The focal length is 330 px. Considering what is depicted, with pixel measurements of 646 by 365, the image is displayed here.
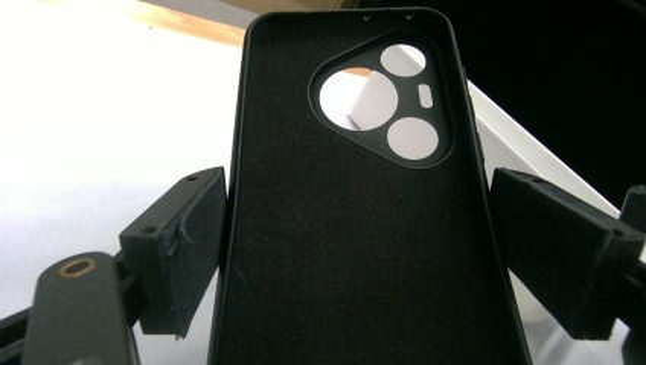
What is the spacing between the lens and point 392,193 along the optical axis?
0.091 meters

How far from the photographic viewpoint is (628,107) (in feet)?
1.943

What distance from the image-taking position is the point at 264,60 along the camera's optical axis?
0.110 m

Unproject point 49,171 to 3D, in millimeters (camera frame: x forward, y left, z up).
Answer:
(162, 135, 6)

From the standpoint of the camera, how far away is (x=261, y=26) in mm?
115

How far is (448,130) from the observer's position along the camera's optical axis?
98 millimetres

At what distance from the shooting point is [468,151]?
0.094 meters

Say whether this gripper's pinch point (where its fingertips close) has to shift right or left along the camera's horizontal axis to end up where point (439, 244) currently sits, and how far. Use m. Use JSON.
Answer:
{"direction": "right", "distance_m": 0.020}

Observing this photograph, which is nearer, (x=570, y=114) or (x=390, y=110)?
(x=390, y=110)

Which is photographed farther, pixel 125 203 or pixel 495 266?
pixel 125 203

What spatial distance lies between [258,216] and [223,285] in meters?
0.019

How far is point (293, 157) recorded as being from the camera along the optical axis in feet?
0.313

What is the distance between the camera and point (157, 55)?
0.906 feet

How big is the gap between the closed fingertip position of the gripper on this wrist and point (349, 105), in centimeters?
29.6

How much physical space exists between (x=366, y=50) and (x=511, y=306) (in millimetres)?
92

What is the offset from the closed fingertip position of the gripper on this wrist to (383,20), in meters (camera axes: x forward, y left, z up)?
(0.008, -0.012, 0.061)

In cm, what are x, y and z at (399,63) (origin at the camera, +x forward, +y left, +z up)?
(31.1, -7.2, 11.3)

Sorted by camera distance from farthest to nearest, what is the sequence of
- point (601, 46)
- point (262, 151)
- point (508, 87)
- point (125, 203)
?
1. point (508, 87)
2. point (601, 46)
3. point (125, 203)
4. point (262, 151)

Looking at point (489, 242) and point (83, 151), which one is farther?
point (83, 151)

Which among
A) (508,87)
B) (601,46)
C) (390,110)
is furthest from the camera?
(508,87)

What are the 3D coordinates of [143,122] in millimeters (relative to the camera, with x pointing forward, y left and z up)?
(216, 118, 40)

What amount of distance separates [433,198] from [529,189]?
23 mm

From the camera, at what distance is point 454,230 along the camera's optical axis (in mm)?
86

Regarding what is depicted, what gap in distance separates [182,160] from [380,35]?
0.148m

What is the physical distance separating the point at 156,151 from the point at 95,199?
0.051 meters

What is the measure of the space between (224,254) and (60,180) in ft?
0.436

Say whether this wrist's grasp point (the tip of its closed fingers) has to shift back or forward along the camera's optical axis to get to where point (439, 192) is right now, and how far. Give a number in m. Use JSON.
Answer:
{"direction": "back", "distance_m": 0.022}
